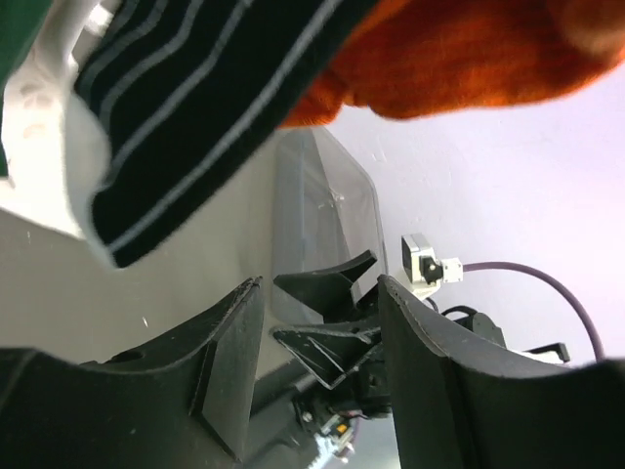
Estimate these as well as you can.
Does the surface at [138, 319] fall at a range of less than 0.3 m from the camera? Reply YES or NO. NO
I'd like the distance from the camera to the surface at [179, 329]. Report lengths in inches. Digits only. 3.6
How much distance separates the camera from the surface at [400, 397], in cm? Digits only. 10.5
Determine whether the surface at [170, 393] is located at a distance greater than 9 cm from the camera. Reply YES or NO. NO
